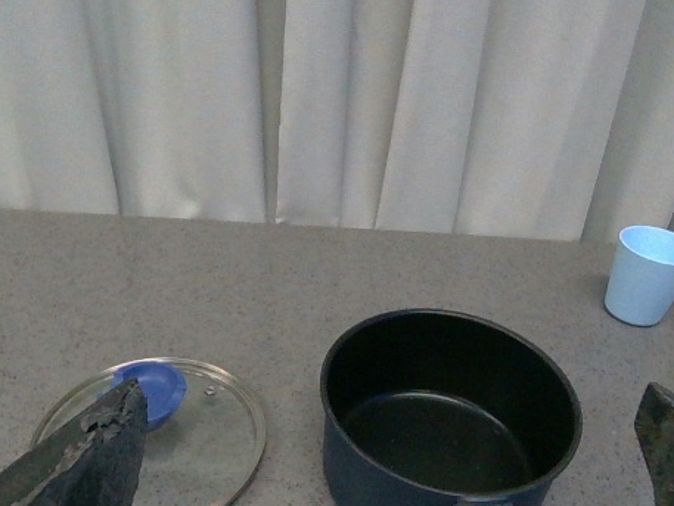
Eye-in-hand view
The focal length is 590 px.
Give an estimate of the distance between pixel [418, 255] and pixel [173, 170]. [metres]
about 0.312 metres
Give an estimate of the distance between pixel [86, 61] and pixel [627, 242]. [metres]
about 0.603 metres
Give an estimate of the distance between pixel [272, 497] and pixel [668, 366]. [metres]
about 0.396 metres
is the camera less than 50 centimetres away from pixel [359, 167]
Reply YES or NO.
NO
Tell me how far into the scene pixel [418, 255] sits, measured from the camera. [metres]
about 0.694 metres
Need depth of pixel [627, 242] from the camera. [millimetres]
about 605 millimetres
